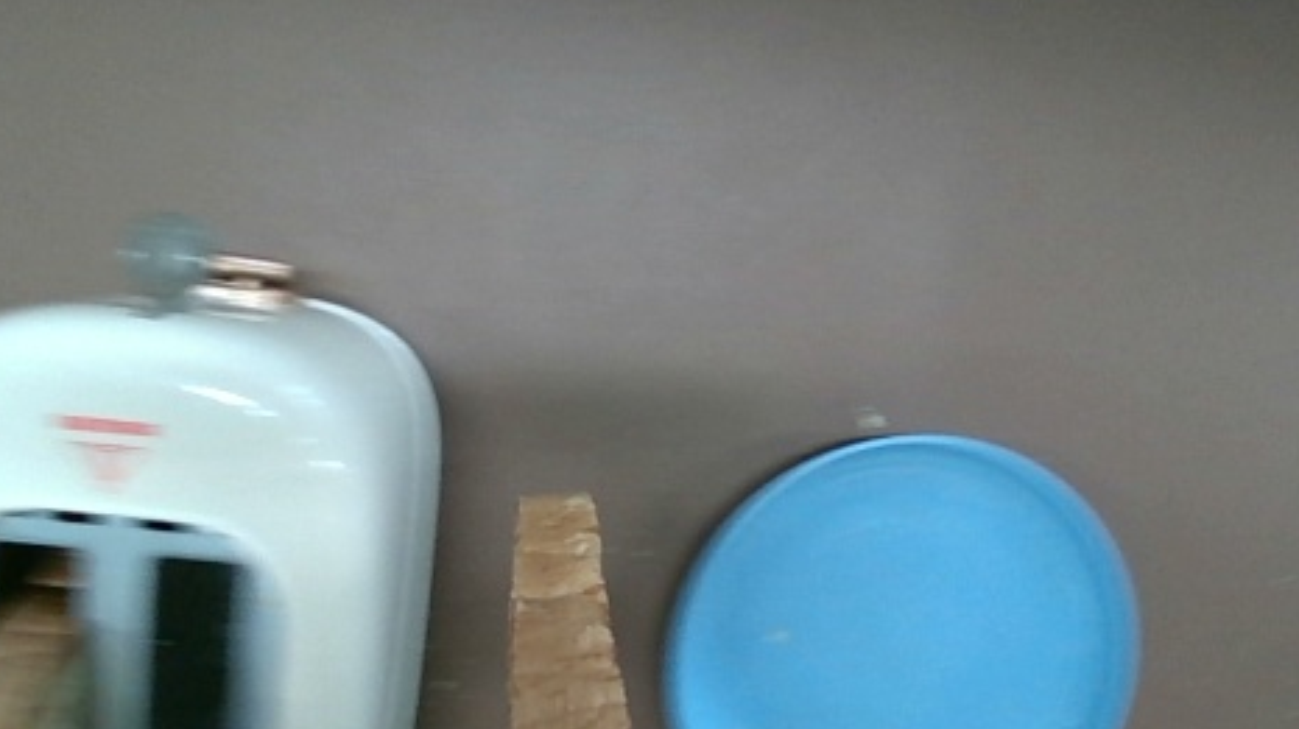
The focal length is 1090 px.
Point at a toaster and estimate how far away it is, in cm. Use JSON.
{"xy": [219, 437], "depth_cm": 27.4}
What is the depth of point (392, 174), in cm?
42.2
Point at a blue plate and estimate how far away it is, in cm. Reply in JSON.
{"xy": [906, 635], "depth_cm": 46.9}
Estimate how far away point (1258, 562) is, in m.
0.492
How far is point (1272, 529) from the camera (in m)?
0.491
